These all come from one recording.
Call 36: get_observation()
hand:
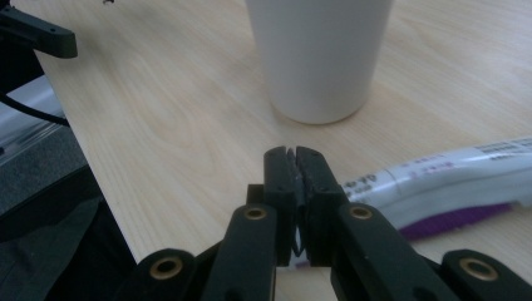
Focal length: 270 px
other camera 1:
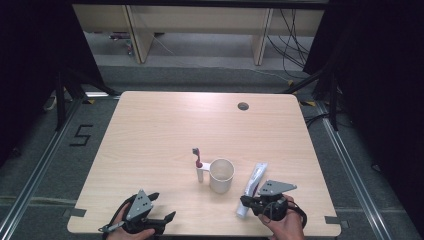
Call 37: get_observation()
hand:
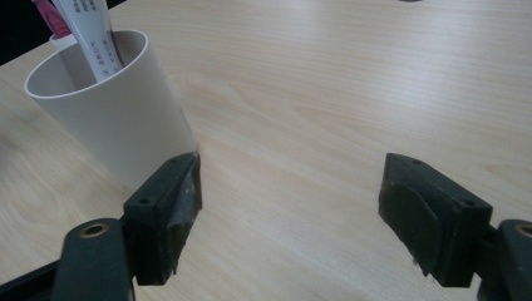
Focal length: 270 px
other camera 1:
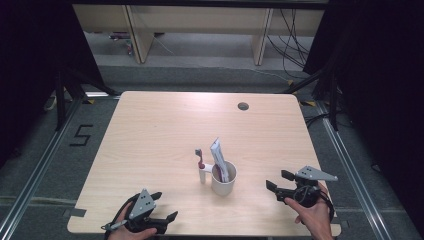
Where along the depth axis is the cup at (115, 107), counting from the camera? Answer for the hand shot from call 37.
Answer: 16.1 cm
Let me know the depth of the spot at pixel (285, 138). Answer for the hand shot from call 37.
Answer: 22.7 cm
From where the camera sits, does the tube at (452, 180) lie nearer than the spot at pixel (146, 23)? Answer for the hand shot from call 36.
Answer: Yep
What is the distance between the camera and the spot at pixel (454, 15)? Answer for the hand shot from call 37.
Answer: 30.5 cm
